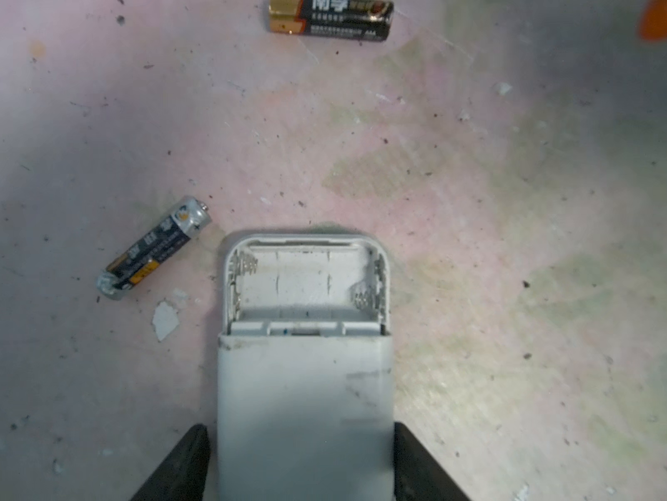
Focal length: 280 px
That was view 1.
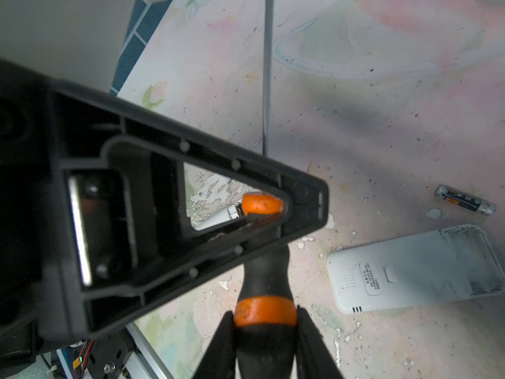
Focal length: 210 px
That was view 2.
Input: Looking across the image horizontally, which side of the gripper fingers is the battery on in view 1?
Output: left
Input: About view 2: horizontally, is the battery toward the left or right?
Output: right
